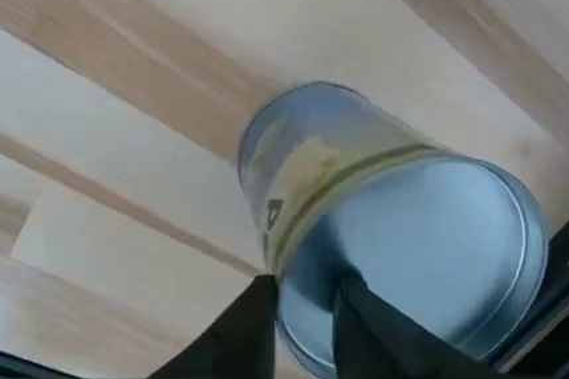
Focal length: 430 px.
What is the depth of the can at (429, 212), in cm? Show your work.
Physical size ≈ 6.7 cm
Edge pixels: (264, 254), (525, 188)
Apparent size = √((525 - 264)² + (254 - 188)²) = 269 px
Distance = focal length × physical size / apparent size = 430 × 6.7 / 269 = 10.7 cm
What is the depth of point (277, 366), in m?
0.215
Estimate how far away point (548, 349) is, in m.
0.216
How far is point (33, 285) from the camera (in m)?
0.191
